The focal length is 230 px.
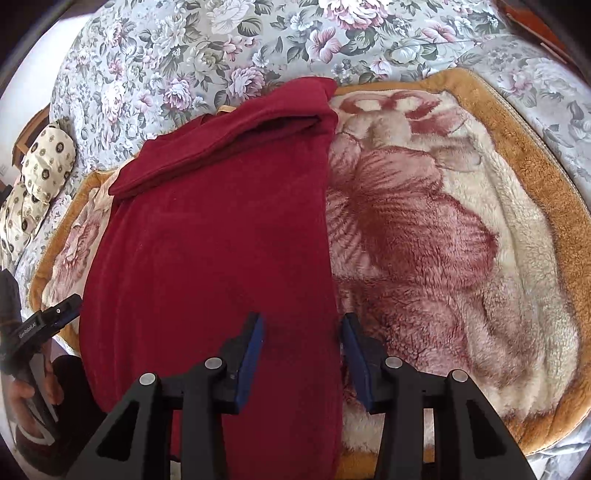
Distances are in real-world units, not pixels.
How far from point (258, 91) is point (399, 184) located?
33.8 centimetres

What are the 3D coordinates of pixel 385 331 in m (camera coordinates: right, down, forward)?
(0.047, 0.036, 0.111)

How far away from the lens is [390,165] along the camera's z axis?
0.163 m

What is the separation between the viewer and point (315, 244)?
0.142 metres

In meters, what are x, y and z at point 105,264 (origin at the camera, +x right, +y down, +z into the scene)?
(-0.240, 0.003, 0.209)

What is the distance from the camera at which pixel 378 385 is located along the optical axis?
2.65 inches

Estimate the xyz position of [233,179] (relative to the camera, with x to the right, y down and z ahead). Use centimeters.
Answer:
(-6.1, -7.9, 20.2)

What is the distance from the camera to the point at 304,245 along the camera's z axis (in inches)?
5.64

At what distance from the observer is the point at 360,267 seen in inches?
5.23

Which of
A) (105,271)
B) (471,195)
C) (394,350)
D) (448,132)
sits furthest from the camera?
(105,271)

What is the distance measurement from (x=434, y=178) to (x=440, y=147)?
57 mm

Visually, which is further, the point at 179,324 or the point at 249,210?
the point at 249,210

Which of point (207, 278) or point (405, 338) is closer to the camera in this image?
point (405, 338)

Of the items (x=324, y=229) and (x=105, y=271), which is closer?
(x=324, y=229)

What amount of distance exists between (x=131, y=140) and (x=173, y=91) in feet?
0.653

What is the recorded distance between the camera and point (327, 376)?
0.110 metres

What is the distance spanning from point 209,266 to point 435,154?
0.211 m

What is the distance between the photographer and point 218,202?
0.190 metres

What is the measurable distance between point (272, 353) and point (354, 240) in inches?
3.36

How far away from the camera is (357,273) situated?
133mm

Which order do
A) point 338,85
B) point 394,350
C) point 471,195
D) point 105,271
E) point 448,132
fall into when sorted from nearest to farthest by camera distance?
point 394,350, point 471,195, point 448,132, point 105,271, point 338,85

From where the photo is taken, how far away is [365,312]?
0.121 m

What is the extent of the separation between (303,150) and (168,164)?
0.182m
